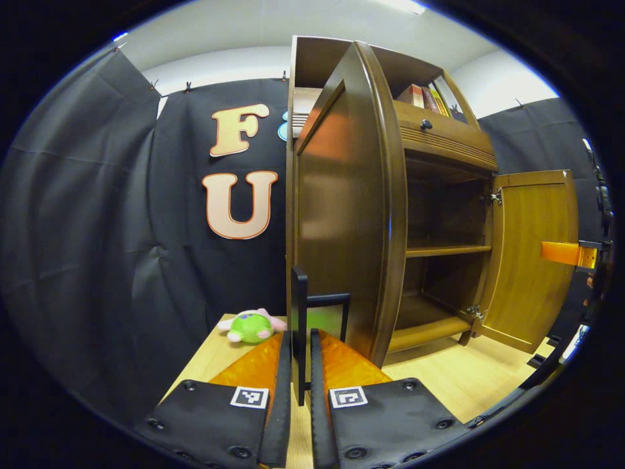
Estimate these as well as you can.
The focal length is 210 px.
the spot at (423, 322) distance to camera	549 millimetres
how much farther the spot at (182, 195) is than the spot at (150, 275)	147 millimetres
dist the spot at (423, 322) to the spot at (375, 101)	689 millimetres
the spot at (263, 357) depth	92 millimetres
